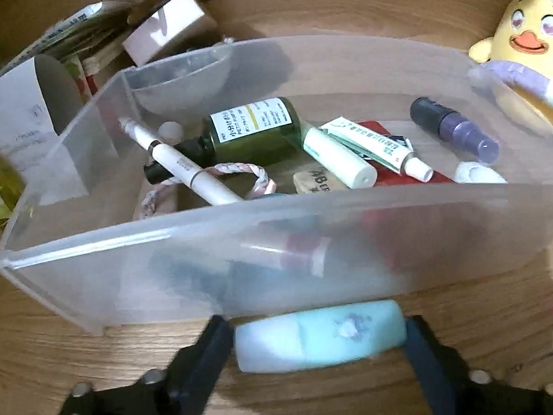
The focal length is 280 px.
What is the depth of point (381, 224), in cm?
7.4
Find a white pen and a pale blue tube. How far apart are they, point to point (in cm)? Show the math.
White pen: pixel (182, 167), depth ≈ 12.4 cm
Pale blue tube: pixel (314, 338), depth ≈ 10.8 cm
Difference in the image plane ≈ 10.1 cm
Depth difference = 12.4 - 10.8 = 1.6 cm
Straight-line distance = sqrt(difference in the image plane^2 + depth difference^2) = sqrt(10.1^2 + 1.6^2) = 10.2 cm
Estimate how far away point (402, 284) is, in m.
0.12
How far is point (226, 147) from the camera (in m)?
0.14
